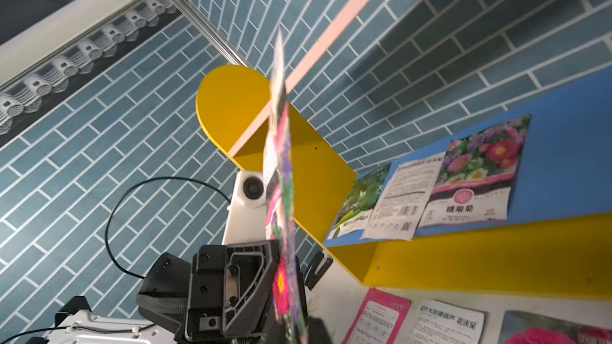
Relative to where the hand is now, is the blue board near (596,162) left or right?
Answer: Right.
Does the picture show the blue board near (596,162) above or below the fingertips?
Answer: Above.
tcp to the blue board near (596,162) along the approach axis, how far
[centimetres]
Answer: 17.9 cm.
